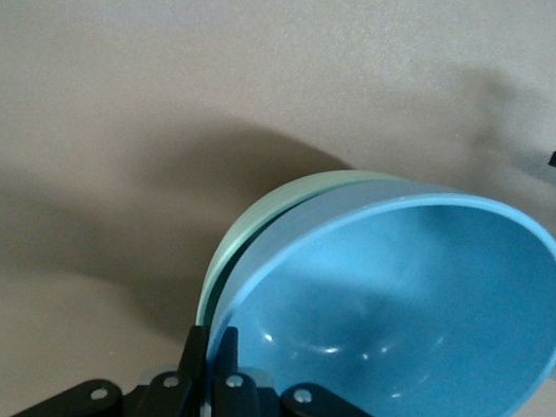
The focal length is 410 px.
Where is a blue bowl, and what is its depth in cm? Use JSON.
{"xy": [416, 298], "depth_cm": 19.0}
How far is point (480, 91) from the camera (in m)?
0.206
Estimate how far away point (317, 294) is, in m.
0.195
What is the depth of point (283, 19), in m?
0.179
